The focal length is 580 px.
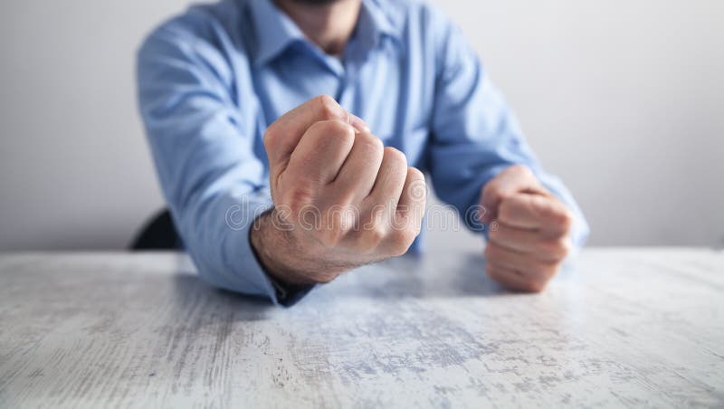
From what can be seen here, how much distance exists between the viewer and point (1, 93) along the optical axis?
1493mm

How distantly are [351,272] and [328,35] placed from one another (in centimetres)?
51

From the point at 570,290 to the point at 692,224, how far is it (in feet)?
4.63

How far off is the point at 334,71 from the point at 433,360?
2.20ft

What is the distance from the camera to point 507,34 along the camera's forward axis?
168 cm

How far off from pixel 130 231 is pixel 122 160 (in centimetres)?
20

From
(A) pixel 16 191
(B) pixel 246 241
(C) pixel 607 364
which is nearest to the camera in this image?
(C) pixel 607 364

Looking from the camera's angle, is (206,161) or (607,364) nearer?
(607,364)

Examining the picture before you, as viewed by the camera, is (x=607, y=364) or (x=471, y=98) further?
(x=471, y=98)

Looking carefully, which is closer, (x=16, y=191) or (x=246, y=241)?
(x=246, y=241)

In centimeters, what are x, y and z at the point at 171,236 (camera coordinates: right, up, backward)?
(-38, -6, -113)

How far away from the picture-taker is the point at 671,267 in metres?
0.83

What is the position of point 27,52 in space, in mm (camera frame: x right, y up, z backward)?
(-862, 393, -1484)

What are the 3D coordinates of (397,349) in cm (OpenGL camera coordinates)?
(3, -11, -45)

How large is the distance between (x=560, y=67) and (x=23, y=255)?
1.46 m

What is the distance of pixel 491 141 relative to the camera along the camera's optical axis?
1.00 meters

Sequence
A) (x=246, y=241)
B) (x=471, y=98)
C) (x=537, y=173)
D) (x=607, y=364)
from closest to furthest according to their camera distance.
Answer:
(x=607, y=364)
(x=246, y=241)
(x=537, y=173)
(x=471, y=98)

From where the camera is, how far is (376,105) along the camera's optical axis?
3.47ft

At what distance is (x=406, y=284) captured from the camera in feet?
2.34

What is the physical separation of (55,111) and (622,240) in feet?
5.57

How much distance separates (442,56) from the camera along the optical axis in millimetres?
1109

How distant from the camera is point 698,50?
69.4 inches

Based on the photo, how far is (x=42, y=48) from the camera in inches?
58.7
